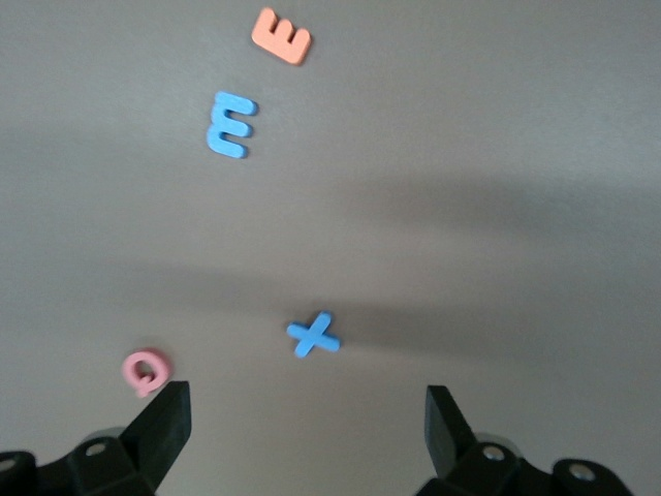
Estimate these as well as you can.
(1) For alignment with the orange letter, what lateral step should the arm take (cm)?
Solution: left by 2.4 centimetres
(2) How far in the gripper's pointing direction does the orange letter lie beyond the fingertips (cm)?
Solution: about 8.5 centimetres
